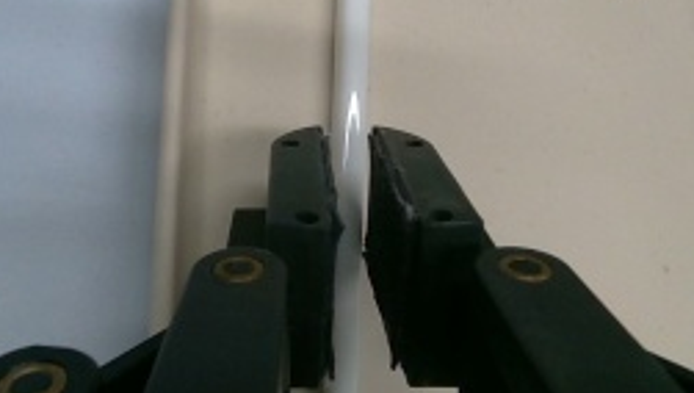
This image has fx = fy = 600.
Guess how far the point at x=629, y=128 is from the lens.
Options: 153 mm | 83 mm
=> 153 mm
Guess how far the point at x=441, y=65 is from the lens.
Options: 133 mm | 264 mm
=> 133 mm
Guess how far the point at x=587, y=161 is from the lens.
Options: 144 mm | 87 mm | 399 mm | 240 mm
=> 144 mm
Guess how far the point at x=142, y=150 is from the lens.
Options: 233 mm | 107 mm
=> 107 mm
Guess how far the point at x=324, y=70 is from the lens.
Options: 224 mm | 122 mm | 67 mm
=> 122 mm
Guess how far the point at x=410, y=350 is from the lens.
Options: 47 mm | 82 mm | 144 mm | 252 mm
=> 82 mm
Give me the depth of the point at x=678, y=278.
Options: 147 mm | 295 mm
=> 147 mm
